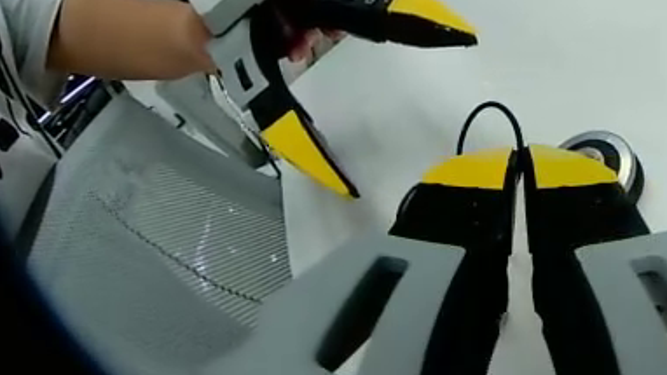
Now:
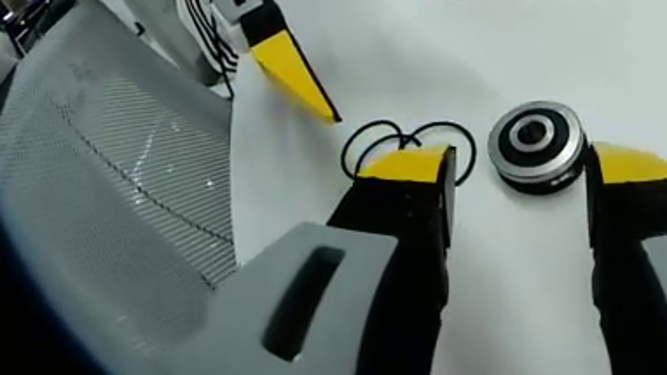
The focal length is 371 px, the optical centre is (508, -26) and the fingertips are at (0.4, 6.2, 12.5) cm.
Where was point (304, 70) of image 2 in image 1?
[314, 149]
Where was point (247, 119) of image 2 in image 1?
[295, 195]
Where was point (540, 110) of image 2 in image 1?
[585, 143]
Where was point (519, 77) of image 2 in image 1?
[556, 114]
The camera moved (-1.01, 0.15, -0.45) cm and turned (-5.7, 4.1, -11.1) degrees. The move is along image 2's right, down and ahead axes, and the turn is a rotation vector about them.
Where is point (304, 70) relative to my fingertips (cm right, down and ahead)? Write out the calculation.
Same point in image 1: (314, 149)
Lens distortion: too large to triangulate
Estimated depth: about 13.6 cm
Right of the camera: about -8.6 cm
Down from the camera: about 4.1 cm
Offset = (right, down, depth) - fingertips = (-8.6, 4.1, 13.6) - (0.4, 6.2, 12.5) = (-9.0, -2.1, 1.1) cm
Between the fingers? no
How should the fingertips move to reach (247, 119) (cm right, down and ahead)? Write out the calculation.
Same point in image 1: (295, 195)
Lens distortion: too large to triangulate
Estimated depth: about 24.2 cm
Right of the camera: about -22.5 cm
Down from the camera: about 12.5 cm
Offset = (right, down, depth) - fingertips = (-22.5, 12.5, 24.2) - (0.4, 6.2, 12.5) = (-22.9, 6.3, 11.7) cm
Between the fingers? no
